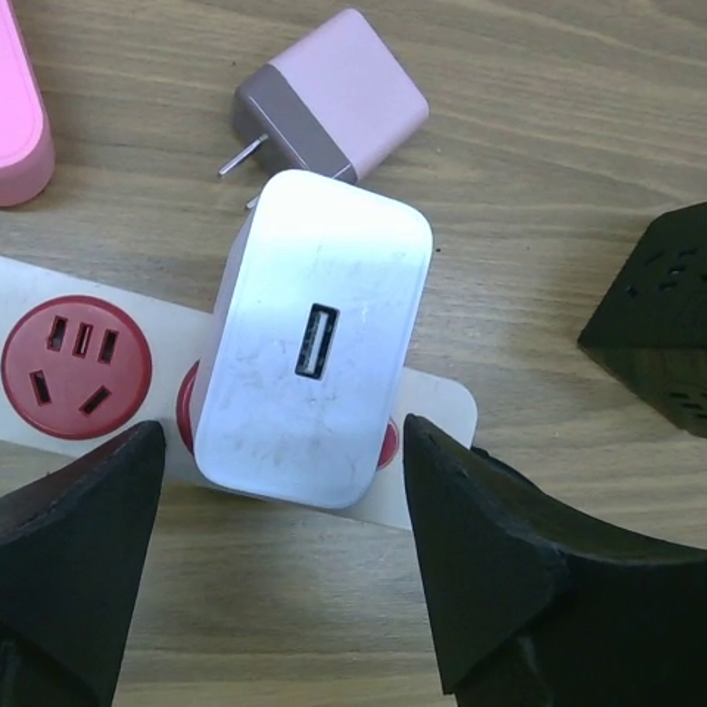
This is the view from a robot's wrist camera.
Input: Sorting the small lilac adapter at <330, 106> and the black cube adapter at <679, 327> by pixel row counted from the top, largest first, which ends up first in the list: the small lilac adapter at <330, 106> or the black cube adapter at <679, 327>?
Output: the black cube adapter
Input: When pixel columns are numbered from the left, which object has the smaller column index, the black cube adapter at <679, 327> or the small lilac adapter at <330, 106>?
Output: the small lilac adapter
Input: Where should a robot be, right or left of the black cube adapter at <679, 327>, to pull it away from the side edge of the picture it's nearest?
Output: left
